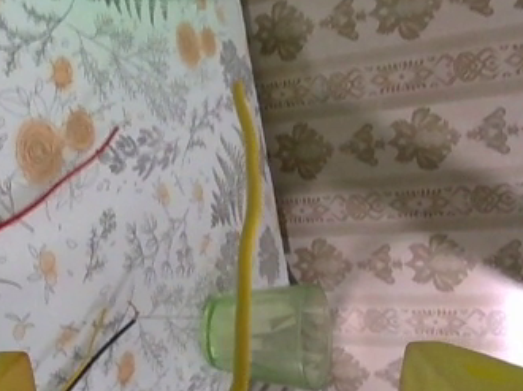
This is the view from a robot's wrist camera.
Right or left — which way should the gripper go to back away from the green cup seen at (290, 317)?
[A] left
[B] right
A
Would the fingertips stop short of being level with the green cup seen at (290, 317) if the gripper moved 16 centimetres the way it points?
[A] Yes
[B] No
A
